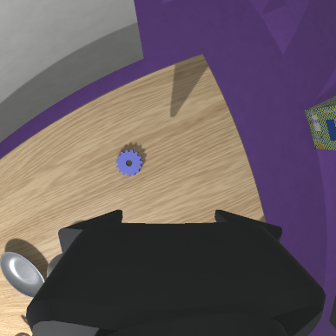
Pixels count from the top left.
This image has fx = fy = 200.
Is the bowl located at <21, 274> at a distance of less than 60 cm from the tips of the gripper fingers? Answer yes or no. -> Yes
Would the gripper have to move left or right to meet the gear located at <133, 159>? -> Left
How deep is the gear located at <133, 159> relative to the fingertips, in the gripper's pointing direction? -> 3.0 in
